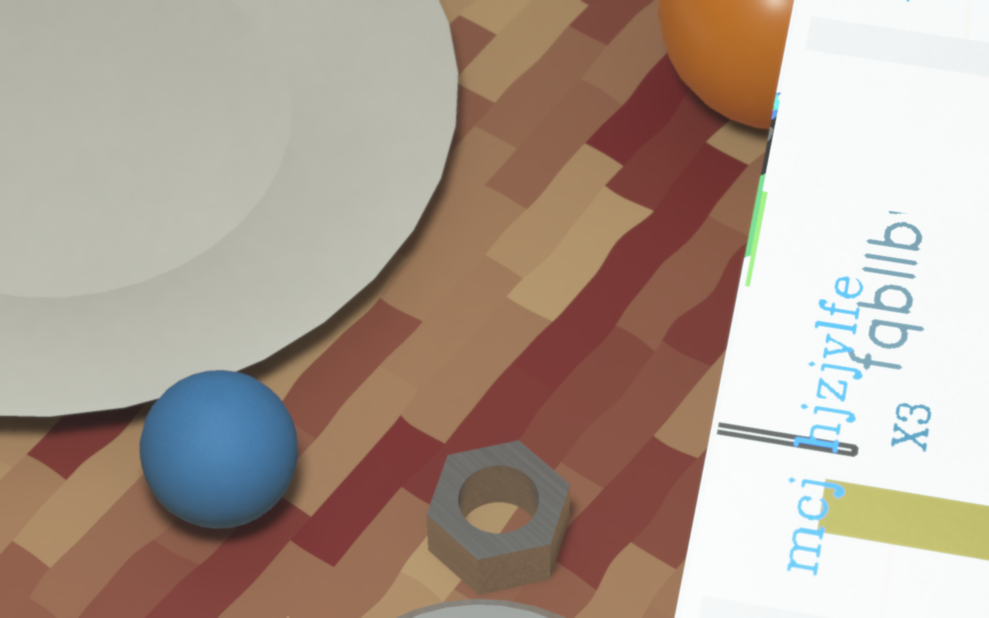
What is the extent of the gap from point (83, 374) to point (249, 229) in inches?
2.66

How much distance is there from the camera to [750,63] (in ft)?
2.57

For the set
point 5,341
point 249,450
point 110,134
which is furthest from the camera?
point 110,134

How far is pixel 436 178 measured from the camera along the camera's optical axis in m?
0.80

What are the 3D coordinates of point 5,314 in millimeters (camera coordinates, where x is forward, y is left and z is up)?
(779, 130, -2)

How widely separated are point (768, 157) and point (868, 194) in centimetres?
1.6

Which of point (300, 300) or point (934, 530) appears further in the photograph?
point (300, 300)

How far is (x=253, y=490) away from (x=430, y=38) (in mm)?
165

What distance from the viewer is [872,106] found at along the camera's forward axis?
1.445 ft

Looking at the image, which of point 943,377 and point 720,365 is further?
point 720,365

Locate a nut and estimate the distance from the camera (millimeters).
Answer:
(500,483), 745 millimeters

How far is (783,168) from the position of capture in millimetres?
433

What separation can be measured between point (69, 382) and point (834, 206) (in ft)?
1.20

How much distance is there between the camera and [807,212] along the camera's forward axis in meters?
0.43

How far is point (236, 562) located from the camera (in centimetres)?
74.1

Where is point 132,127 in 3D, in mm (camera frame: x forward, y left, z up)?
(823, 102, 51)

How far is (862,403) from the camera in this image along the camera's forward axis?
1.338ft

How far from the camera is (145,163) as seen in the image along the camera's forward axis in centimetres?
81.5
